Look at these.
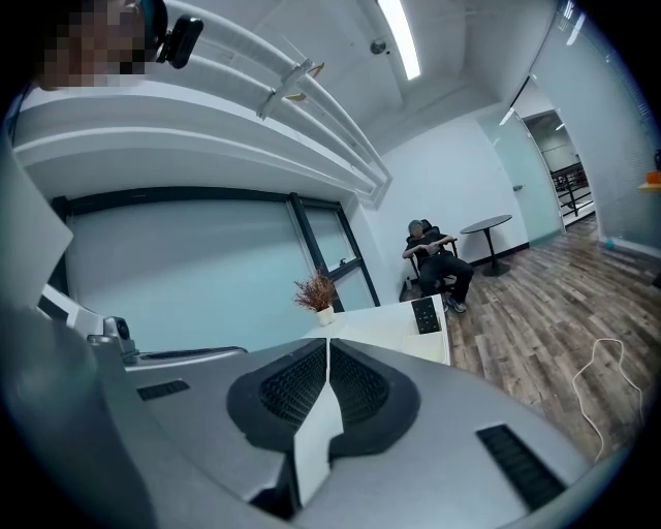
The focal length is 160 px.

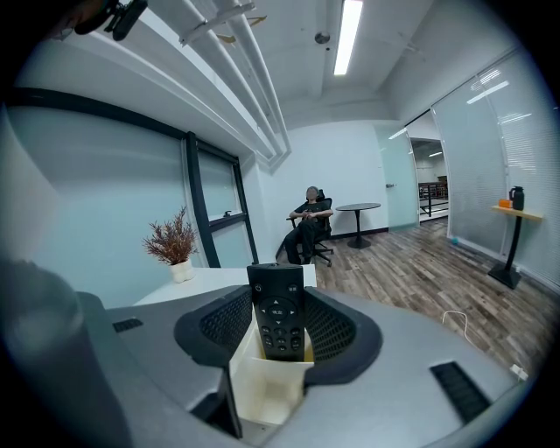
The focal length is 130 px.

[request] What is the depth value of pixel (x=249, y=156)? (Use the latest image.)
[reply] Around 1.84m.
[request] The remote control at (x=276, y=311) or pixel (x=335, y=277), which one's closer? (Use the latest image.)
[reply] The remote control at (x=276, y=311), it seems.
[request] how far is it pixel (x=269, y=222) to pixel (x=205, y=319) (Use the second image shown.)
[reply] Close to 2.07m.
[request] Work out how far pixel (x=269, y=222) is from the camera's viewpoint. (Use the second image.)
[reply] About 2.12m.
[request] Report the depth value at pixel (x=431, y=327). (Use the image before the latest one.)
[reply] Depth: 0.27m.
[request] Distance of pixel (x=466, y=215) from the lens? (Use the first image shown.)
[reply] Estimated at 2.06m.
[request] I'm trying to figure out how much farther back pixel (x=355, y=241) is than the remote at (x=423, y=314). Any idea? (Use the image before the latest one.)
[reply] Pixel (x=355, y=241) is 1.94m farther back.
